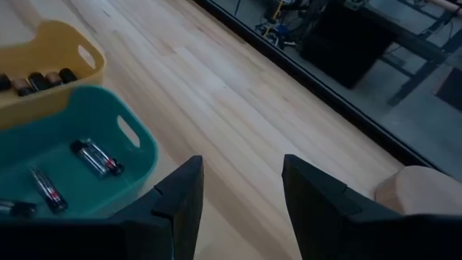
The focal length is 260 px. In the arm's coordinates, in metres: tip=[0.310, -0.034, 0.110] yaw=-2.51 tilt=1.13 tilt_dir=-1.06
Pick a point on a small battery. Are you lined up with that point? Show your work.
Small battery: at (55, 201)
Where the gripper would land if lowered vertically: (188, 255)
Error right in the image ≈ -0.107 m
Error up in the image ≈ 0.027 m
Image right, in the arm's axes = (cos(yaw), sin(yaw)) = (cos(-2.51), sin(-2.51)) = (-0.807, -0.590)
Image up, in the arm's axes = (-sin(yaw), cos(yaw)) = (0.590, -0.807)
Move = error right · image right + error up · image up = -0.107 · (-0.807, -0.590) + 0.027 · (0.590, -0.807) = (0.102, 0.041) m
New position = tip + move = (0.310, -0.034) + (0.102, 0.041) = (0.412, 0.007) m
Distance to move = √(0.102² + 0.041²) = 0.110 m
Lined up (within 0.02 m)? 0.110 ≥ 0.02, so no
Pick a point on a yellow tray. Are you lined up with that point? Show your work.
Yellow tray: at (0, 111)
Where the gripper would land if lowered vertically: (188, 255)
Error right in the image ≈ -0.148 m
Error up in the image ≈ 0.064 m
Image right, in the arm's axes = (cos(yaw), sin(yaw)) = (cos(-2.51), sin(-2.51)) = (-0.807, -0.590)
Image up, in the arm's axes = (-sin(yaw), cos(yaw)) = (0.590, -0.807)
Move = error right · image right + error up · image up = -0.148 · (-0.807, -0.590) + 0.064 · (0.590, -0.807) = (0.157, 0.036) m
New position = tip + move = (0.310, -0.034) + (0.157, 0.036) = (0.467, 0.002) m
Distance to move = √(0.157² + 0.036²) = 0.161 m
Lined up (within 0.02 m)? 0.161 ≥ 0.02, so no
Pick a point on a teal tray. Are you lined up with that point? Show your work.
Teal tray: at (0, 154)
Where the gripper would land if lowered vertically: (188, 255)
Error right in the image ≈ -0.152 m
Error up in the image ≈ 0.051 m
Image right, in the arm's axes = (cos(yaw), sin(yaw)) = (cos(-2.51), sin(-2.51)) = (-0.807, -0.590)
Image up, in the arm's axes = (-sin(yaw), cos(yaw)) = (0.590, -0.807)
Move = error right · image right + error up · image up = -0.152 · (-0.807, -0.590) + 0.051 · (0.590, -0.807) = (0.153, 0.049) m
New position = tip + move = (0.310, -0.034) + (0.153, 0.049) = (0.463, 0.015) m
Distance to move = √(0.153² + 0.049²) = 0.161 m
Lined up (within 0.02 m)? 0.161 ≥ 0.02, so no
